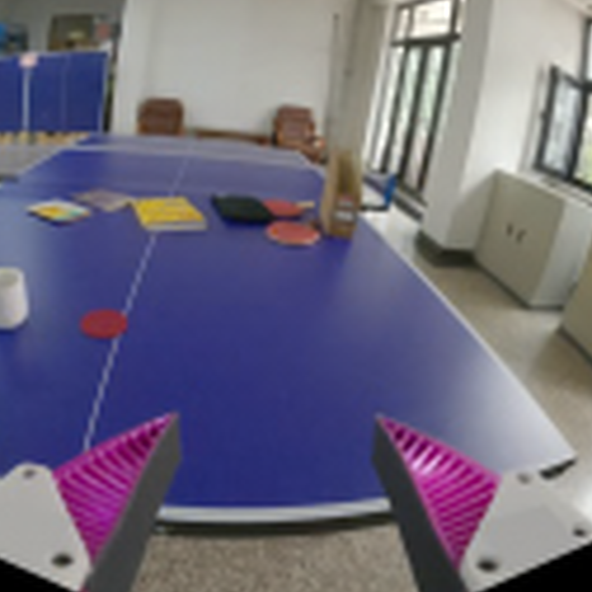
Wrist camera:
**Question:** Can you tell if the small red lid-like disc @ 101,326 is closer to the camera than the speckled floor @ 270,580? Answer yes or no.
**Answer:** yes

**Question:** How far do you reckon the white cup @ 7,293 is from the small red lid-like disc @ 101,326? Answer in centimetres.
**Answer:** About 18.6 cm.

**Question:** Estimate the distance between the camera and point 209,77. Answer in centimetres.
**Answer:** I'd estimate 595.1 cm.

